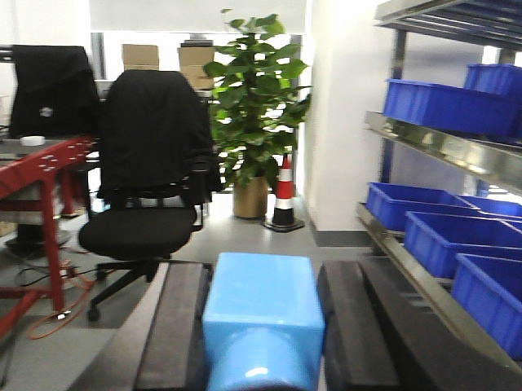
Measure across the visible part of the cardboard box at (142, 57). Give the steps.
Real size ~ 22.5 cm
Endpoints: (122, 57), (158, 57)
Size in the image = 158 - 122 = 36 px
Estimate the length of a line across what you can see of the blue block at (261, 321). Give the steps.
Real size ~ 2.6 cm
Endpoints: (203, 321), (323, 321)
Size in the image = 323 - 203 = 120 px
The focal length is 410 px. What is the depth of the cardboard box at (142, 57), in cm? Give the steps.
Distance = focal length * real size / size in the image = 410 * 22.5 / 36 = 256.2 cm
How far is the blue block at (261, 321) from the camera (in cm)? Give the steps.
Distance = focal length * real size / size in the image = 410 * 2.6 / 120 = 8.9 cm
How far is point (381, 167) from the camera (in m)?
2.36
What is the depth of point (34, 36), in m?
3.07
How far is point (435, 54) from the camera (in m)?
2.27
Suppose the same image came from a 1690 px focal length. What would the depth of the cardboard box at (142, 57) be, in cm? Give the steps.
Distance = focal length * real size / size in the image = 1690 * 22.5 / 36 = 1056.2 cm
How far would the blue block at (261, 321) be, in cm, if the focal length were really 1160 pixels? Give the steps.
Distance = focal length * real size / size in the image = 1160 * 2.6 / 120 = 25.1 cm
